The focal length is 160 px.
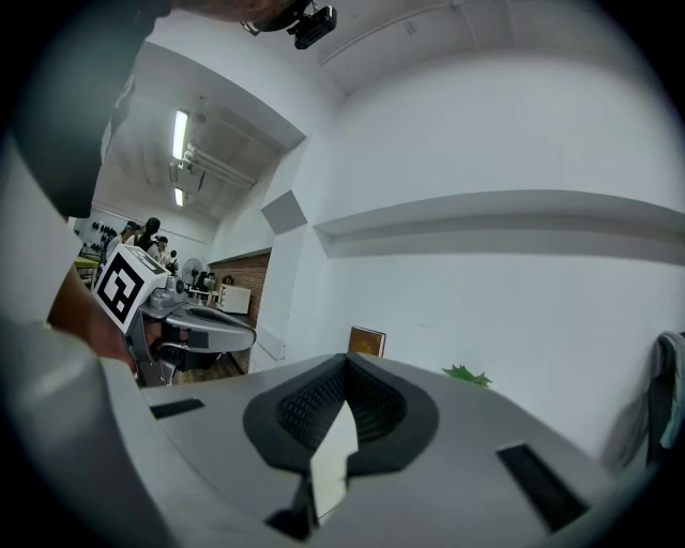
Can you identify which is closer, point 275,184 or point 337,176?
point 337,176

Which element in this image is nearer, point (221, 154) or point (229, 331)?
point (229, 331)

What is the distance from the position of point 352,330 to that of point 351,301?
0.486 ft

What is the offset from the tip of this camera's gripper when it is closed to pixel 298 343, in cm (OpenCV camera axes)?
(-24.9, 32.1, 70.9)

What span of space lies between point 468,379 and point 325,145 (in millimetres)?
1488

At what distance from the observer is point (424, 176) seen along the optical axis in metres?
0.527

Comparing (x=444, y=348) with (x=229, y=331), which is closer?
(x=229, y=331)

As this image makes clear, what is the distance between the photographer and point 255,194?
2.178 metres

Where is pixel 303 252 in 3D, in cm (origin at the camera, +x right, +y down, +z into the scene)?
(-22.8, -11.8, 85.8)

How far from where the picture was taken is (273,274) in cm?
99.6

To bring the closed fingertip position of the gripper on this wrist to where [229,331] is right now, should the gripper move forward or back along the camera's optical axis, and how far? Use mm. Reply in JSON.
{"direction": "forward", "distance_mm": 49}

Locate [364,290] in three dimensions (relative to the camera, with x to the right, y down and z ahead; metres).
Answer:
(0.092, 0.082, 0.777)

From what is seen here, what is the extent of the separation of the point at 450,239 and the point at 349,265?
1.651 feet

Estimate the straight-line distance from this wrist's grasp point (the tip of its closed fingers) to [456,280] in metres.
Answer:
0.603

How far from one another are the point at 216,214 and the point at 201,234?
781 mm

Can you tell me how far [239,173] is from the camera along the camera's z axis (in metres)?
2.300

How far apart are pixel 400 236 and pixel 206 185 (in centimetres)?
439.1

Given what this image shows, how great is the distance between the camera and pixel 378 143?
717mm

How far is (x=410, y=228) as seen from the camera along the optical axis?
2.287 feet

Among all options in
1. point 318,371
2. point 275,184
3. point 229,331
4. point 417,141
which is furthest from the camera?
point 275,184

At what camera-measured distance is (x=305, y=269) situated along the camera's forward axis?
2.839 feet

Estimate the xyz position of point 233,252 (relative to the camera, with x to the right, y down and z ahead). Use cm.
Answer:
(-161.5, -31.6, 206.1)

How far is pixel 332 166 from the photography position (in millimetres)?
918

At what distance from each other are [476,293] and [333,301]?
0.670 m

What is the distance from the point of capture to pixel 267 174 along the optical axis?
209.6 centimetres

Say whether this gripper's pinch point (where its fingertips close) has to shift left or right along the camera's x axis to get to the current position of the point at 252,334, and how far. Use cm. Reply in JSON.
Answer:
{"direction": "left", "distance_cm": 10.7}

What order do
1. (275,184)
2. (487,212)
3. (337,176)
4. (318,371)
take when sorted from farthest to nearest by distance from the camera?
(275,184), (337,176), (487,212), (318,371)
